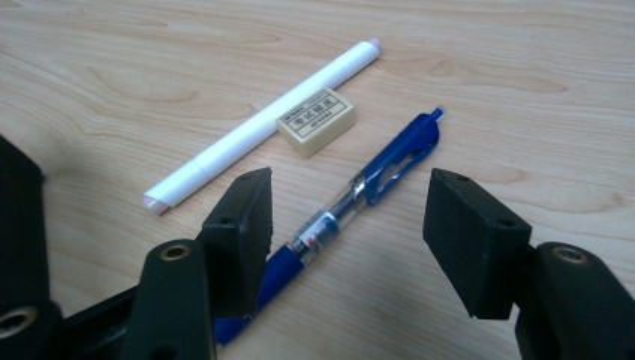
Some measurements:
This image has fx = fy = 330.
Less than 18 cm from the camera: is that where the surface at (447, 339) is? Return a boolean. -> true
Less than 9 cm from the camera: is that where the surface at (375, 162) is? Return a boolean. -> false
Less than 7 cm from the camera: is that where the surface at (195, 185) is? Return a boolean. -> false
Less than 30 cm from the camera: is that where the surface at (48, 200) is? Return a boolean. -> true
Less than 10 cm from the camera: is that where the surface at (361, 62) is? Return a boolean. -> false
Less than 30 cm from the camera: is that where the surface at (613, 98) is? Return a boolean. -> true
